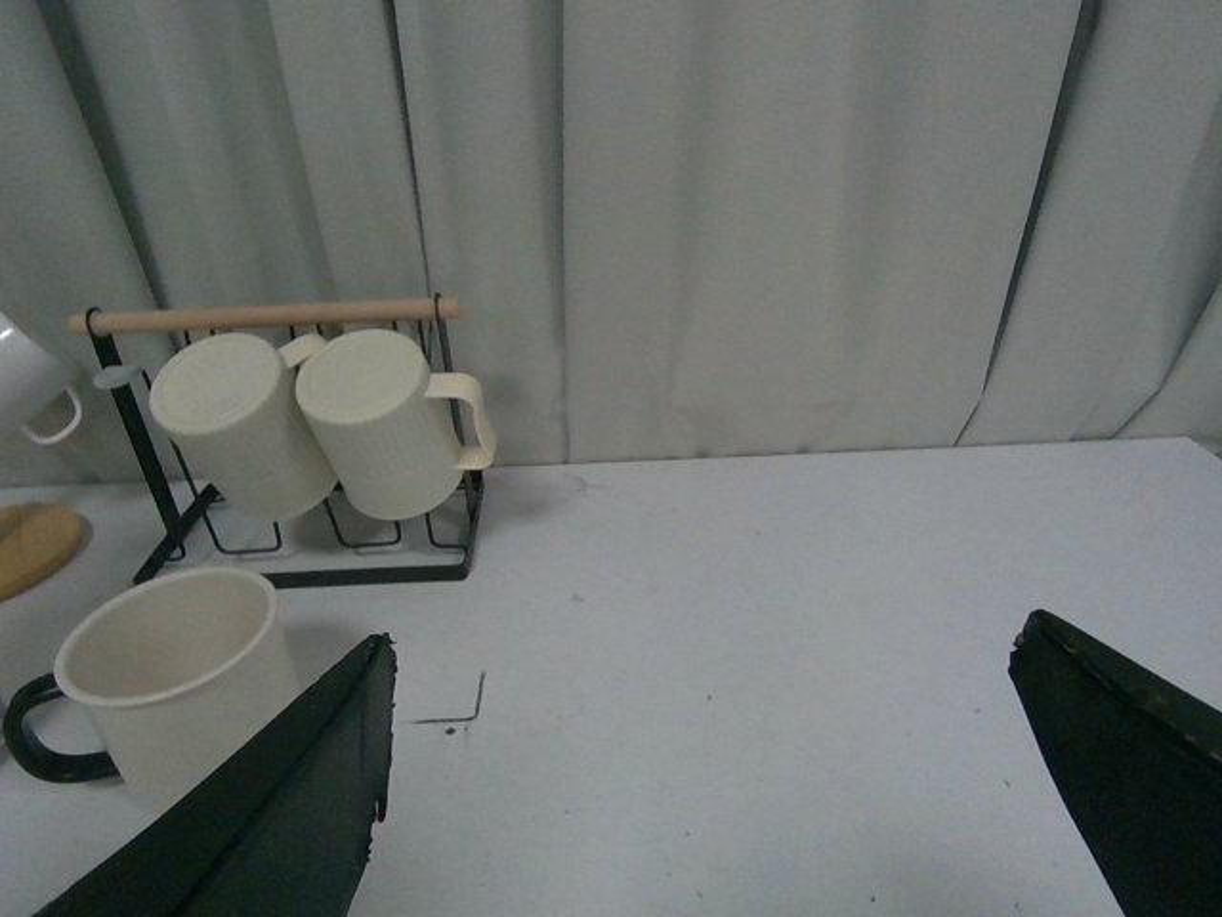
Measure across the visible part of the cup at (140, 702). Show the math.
Real size ~ 14.1 cm
Endpoints: (49, 781), (272, 588)
Size in pixels = sqrt((272 - 49)**2 + (781 - 588)**2) = 295 px
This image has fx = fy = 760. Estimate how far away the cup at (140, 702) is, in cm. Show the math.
Depth = focal length * real size / size in pixels = 760 * 14.1 / 295 = 36.3 cm
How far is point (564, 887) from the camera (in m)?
0.336
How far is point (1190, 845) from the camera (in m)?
0.073
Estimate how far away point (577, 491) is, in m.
0.619
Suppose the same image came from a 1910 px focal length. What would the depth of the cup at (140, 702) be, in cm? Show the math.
Depth = focal length * real size / size in pixels = 1910 * 14.1 / 295 = 91.3 cm
